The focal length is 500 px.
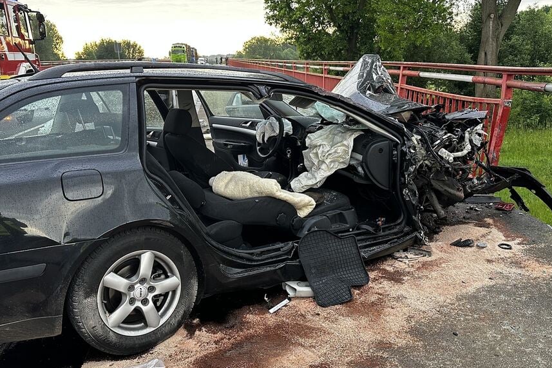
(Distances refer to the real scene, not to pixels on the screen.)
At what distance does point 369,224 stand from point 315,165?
0.67m

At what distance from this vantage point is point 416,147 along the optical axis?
3987 millimetres

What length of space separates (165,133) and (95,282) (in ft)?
5.50

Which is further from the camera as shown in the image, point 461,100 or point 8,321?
point 461,100

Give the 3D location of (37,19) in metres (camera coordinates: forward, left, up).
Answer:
(11.64, 5.57, 3.84)

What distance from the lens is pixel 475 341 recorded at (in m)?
2.97

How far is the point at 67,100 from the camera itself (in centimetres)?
281

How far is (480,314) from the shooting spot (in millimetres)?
3274

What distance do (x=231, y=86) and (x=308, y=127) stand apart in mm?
1582

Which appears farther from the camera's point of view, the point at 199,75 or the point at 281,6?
the point at 281,6

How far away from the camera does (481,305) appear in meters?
3.39

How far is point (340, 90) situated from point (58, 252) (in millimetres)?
3097

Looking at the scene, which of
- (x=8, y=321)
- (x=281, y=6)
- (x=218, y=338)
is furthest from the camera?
(x=281, y=6)

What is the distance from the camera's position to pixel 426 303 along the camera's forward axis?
3.44m

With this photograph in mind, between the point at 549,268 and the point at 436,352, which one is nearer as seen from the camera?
the point at 436,352

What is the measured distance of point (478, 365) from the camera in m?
2.75

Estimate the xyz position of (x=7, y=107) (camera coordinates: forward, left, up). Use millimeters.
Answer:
(2647, 1427, 404)

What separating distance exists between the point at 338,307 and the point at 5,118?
2.33 meters

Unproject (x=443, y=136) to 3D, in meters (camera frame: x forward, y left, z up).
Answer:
(4.25, -1.43, 0.40)

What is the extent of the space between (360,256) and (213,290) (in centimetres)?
116

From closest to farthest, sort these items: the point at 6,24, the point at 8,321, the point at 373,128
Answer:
the point at 8,321 → the point at 373,128 → the point at 6,24

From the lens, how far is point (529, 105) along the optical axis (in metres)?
18.6

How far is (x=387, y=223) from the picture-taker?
4.15 metres
